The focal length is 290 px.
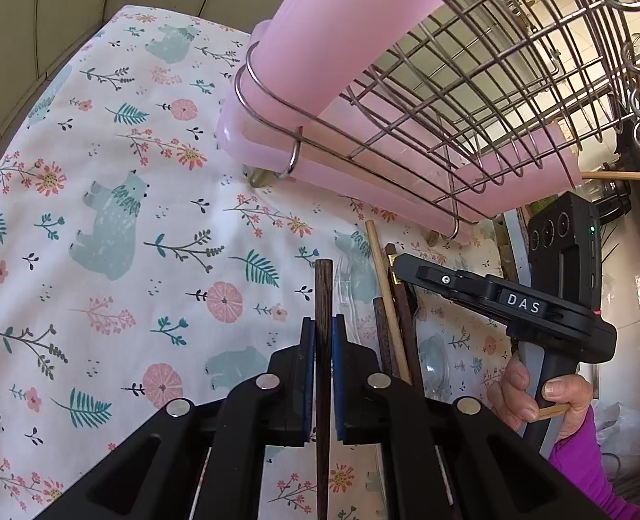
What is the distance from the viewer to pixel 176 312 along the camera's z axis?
0.442 ft

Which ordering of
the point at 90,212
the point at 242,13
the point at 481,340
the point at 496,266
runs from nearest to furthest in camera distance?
1. the point at 90,212
2. the point at 481,340
3. the point at 496,266
4. the point at 242,13

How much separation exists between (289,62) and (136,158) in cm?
10.4

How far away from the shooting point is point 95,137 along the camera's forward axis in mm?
125

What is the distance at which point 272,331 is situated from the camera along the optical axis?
16.1 cm

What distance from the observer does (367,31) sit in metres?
0.10

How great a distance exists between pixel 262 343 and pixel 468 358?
0.711ft

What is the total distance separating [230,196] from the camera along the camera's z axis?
172 mm

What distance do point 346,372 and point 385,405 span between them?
0.02 meters

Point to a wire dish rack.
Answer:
[487,81]

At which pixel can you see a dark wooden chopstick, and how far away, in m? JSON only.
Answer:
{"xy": [323, 289], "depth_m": 0.122}

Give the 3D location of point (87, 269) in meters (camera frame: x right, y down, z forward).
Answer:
(-0.117, 0.006, 0.112)

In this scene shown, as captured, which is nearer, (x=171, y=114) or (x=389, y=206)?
(x=171, y=114)

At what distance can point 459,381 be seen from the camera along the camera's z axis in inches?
9.44

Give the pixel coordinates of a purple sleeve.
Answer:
(577, 458)

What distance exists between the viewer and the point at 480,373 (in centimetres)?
26.3

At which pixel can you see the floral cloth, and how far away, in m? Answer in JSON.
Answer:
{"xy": [110, 232], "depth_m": 0.124}

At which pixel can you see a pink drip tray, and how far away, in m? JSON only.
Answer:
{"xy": [237, 147], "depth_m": 0.156}

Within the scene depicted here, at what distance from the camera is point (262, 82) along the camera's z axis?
0.13 m

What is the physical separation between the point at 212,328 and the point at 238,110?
12.5 centimetres

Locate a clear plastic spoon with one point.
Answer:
(435, 359)

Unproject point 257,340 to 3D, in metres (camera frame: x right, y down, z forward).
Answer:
(-0.034, 0.045, 0.155)

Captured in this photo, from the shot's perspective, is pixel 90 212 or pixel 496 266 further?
pixel 496 266
